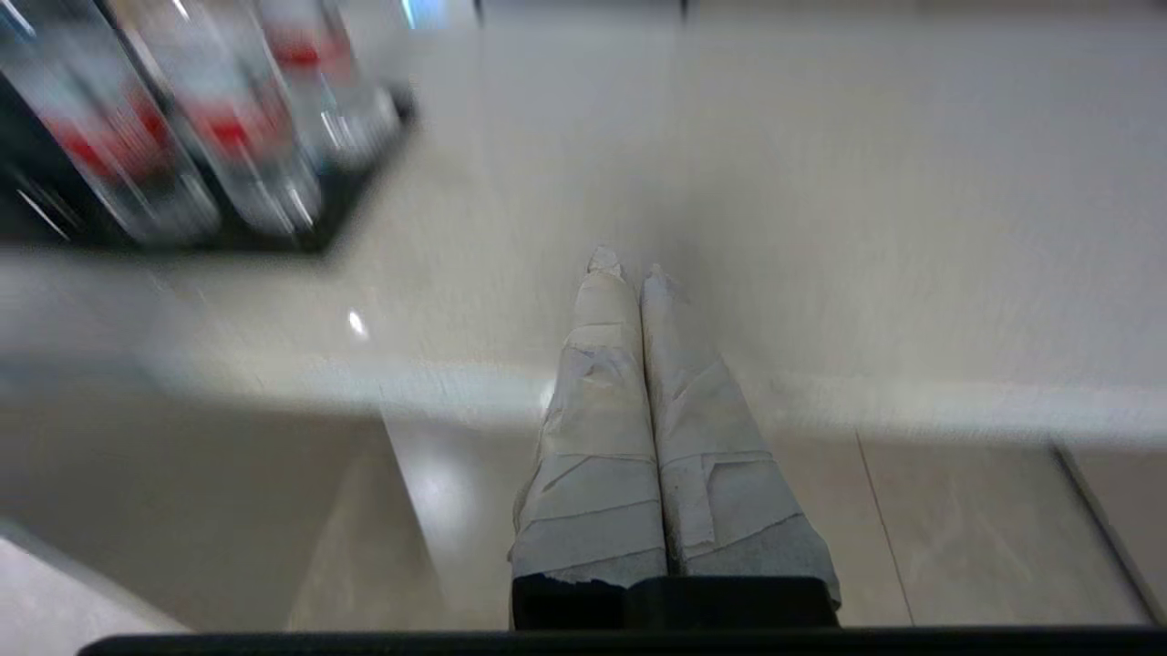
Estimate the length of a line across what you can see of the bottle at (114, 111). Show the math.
Real size ≈ 6.6 cm
Edge pixels: (64, 151), (146, 88)
Size in pixels = √((146 - 64)² + (151 - 88)²) = 103 px
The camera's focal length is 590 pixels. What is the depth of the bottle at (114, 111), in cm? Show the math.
Depth = focal length × real size / size in pixels = 590 × 6.6 / 103 = 37.8 cm
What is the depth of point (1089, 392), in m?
0.337
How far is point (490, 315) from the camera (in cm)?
37.1
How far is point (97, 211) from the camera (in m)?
0.420
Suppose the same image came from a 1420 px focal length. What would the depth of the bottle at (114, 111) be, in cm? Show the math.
Depth = focal length × real size / size in pixels = 1420 × 6.6 / 103 = 91.0 cm
